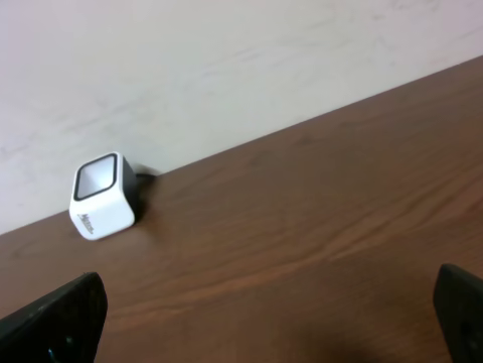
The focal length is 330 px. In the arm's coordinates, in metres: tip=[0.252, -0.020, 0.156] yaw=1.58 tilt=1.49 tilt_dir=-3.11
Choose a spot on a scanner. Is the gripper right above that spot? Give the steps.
Scanner: pixel (103, 197)
Spot straight below the gripper: below the image
Gap right in the image ≈ -0.280 m
Gap up in the image ≈ 0.334 m
Image right, in the arm's axes = (cos(yaw), sin(yaw)) = (cos(1.58), sin(1.58)) = (-0.009, 1.000)
Image up, in the arm's axes = (-sin(yaw), cos(yaw)) = (-1.000, -0.009)
Move = gap right × image right + gap up × image up = -0.280 × (-0.009, 1.000) + 0.334 × (-1.000, -0.009) = (-0.331, -0.283) m
New position = tip + move = (0.252, -0.020) + (-0.331, -0.283) = (-0.079, -0.303) m
Distance to move = √((-0.331)² + (-0.283)²) = 0.435 m
Lined up (within 0.02 m)? 0.435 ≥ 0.02, so no
